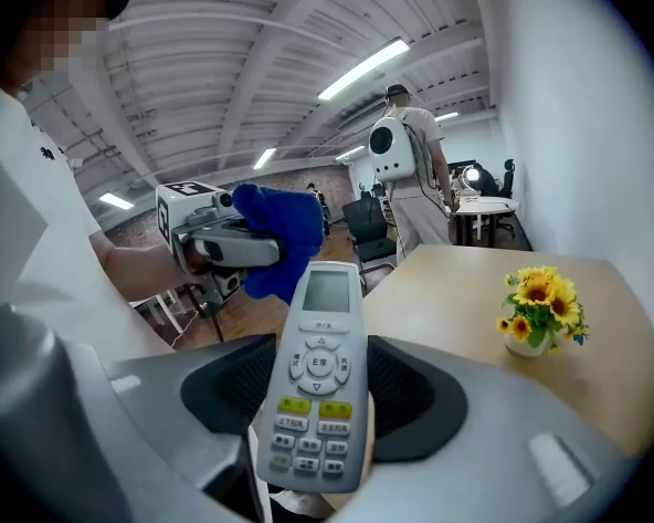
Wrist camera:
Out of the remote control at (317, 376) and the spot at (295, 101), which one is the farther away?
spot at (295, 101)
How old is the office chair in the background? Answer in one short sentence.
I can't tell the chair's age from this photo.
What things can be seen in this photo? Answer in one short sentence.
I can see a remote control, a small pot of flowers, tables, office chairs, ceiling lights, two people and a hand-held device with a blue part.
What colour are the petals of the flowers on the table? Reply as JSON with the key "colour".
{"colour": "yellow"}
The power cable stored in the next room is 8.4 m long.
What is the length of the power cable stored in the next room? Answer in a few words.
8.4 m
